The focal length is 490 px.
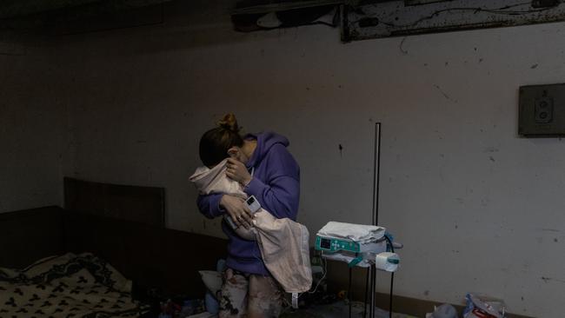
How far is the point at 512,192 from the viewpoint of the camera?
2.04m

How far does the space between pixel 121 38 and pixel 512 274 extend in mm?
2705

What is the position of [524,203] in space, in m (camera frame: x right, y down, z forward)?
(1.00, 0.18, 2.02)

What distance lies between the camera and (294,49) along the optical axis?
8.36ft

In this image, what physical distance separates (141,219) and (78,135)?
2.97 feet

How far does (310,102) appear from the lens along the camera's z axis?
253 centimetres

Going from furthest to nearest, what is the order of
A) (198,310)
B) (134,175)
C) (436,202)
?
(134,175)
(198,310)
(436,202)

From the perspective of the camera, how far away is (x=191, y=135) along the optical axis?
2.99m

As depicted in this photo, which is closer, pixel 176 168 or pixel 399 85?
pixel 399 85

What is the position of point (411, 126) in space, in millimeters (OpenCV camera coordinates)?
(594, -150, 2250)

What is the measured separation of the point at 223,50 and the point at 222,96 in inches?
10.3

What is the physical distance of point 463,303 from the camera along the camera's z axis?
2166 millimetres

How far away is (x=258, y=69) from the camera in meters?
2.69

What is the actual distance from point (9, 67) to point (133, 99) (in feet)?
3.24

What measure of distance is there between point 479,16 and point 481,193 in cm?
74

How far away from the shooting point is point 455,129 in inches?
84.3

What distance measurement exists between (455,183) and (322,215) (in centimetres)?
69

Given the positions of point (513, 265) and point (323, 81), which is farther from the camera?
point (323, 81)

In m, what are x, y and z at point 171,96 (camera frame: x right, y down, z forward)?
(-0.70, -0.39, 3.07)

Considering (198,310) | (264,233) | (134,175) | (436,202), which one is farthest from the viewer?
(134,175)

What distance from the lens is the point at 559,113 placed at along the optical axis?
1.89 m

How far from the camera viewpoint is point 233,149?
74.9 inches
